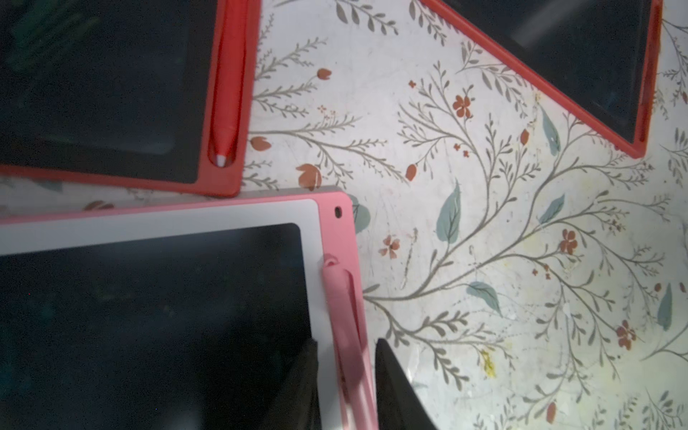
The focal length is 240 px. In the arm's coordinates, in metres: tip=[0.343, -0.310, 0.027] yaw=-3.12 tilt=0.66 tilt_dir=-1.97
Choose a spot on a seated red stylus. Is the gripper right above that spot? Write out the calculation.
Seated red stylus: at (226, 81)
Where the gripper would land: (340, 346)
Gap right in the image ≈ -0.049 m
Gap up in the image ≈ 0.100 m
Image right, in the arm's axes = (cos(yaw), sin(yaw)) = (cos(-3.12), sin(-3.12)) = (-1.000, -0.022)
Image up, in the arm's axes = (-sin(yaw), cos(yaw)) = (0.022, -1.000)
Move = gap right × image right + gap up × image up = -0.049 × (-1.000, -0.022) + 0.100 × (0.022, -1.000) = (0.051, -0.099) m
New position = tip + move = (0.343, -0.310) + (0.051, -0.099) = (0.394, -0.409) m
Length of the move = √(0.051² + (-0.099)²) = 0.111 m
Lined up (within 0.02 m)? 0.111 ≥ 0.02, so no
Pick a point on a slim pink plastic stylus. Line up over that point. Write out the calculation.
Slim pink plastic stylus: at (343, 298)
Where the gripper would land: (340, 346)
Gap right in the image ≈ 0.000 m
Gap up in the image ≈ 0.018 m
Image right, in the arm's axes = (cos(yaw), sin(yaw)) = (cos(-3.12), sin(-3.12)) = (-1.000, -0.022)
Image up, in the arm's axes = (-sin(yaw), cos(yaw)) = (0.022, -1.000)
Move = gap right × image right + gap up × image up = 0.000 × (-1.000, -0.022) + 0.018 × (0.022, -1.000) = (0.000, -0.018) m
New position = tip + move = (0.343, -0.310) + (0.000, -0.018) = (0.343, -0.328) m
Length of the move = √(0.000² + (-0.018)²) = 0.018 m
Lined up to begin with (within 0.02 m)? 0.018 < 0.02, so yes
